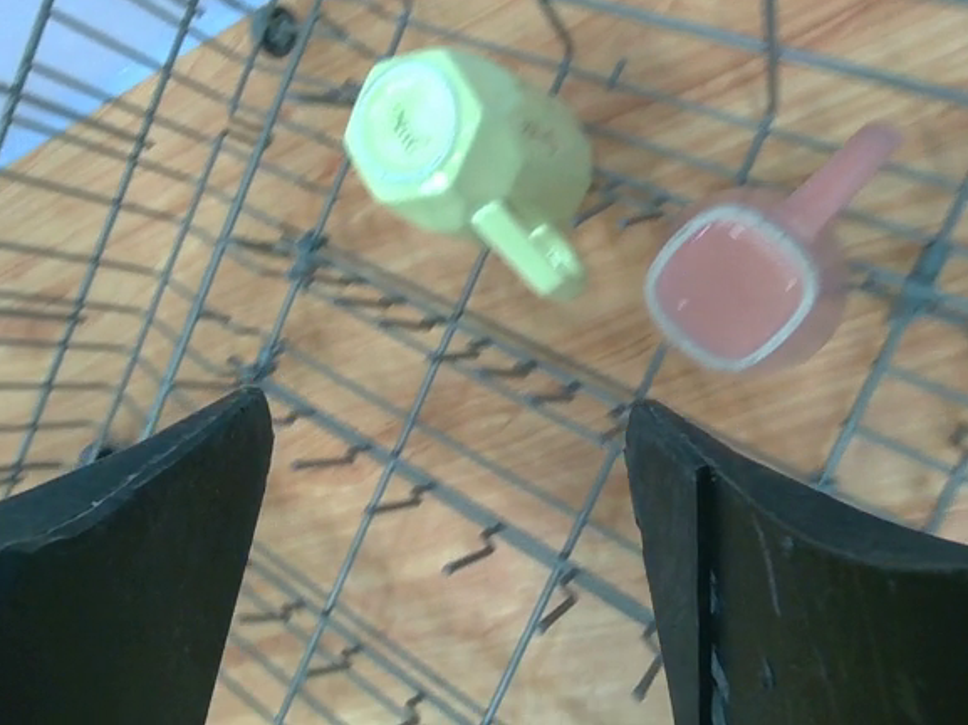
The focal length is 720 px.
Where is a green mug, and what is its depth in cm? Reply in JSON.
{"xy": [467, 140], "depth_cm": 27.4}
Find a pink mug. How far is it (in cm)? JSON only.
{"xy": [744, 282], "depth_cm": 23.3}
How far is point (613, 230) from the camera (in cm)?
40.4
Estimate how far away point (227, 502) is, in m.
0.125
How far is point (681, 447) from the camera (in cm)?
10.9
